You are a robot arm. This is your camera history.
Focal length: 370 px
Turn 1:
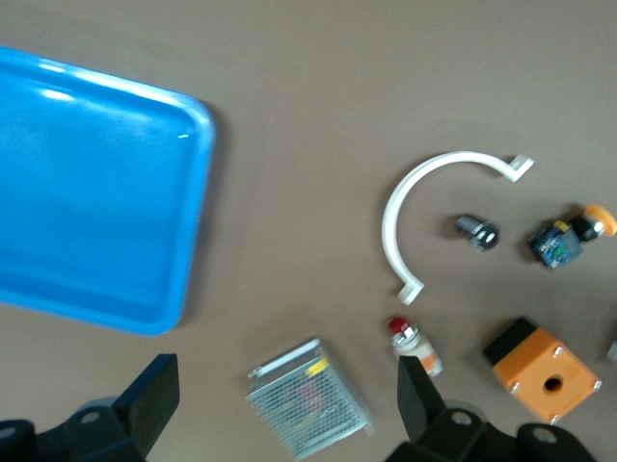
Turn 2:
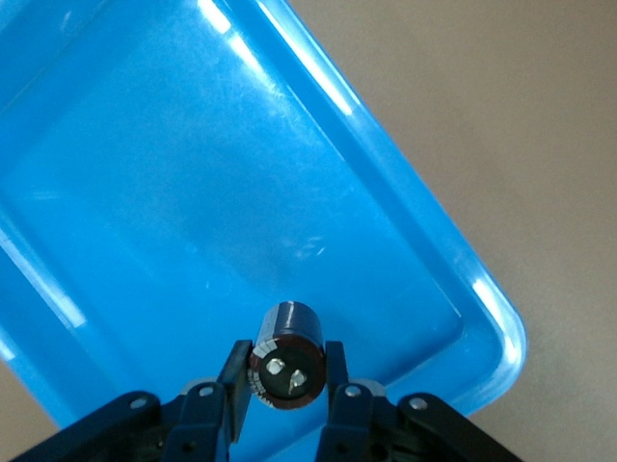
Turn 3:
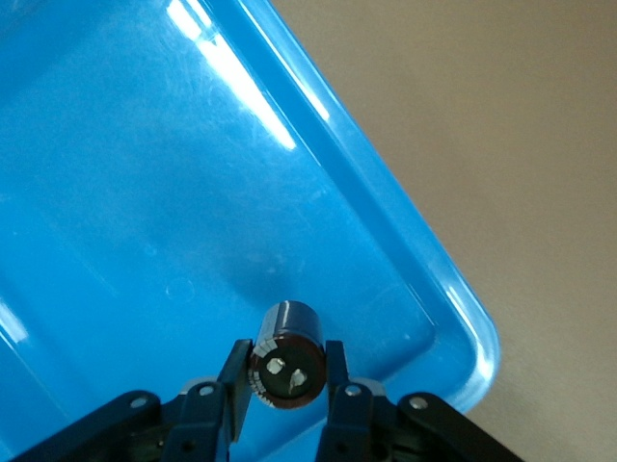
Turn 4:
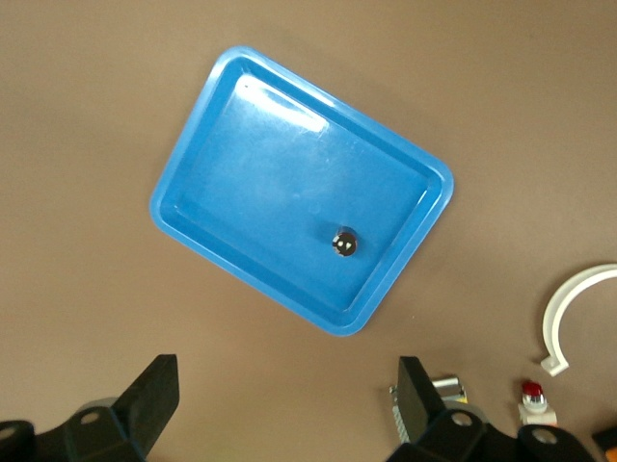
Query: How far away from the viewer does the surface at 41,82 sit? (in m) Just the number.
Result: 0.515
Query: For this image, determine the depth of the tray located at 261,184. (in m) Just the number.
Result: 0.506
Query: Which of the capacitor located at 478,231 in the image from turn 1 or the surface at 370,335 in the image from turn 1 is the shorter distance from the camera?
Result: capacitor located at 478,231 in the image from turn 1
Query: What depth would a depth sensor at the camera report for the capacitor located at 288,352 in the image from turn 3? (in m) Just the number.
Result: 0.139
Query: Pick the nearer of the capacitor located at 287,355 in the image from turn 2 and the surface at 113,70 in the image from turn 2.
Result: capacitor located at 287,355 in the image from turn 2
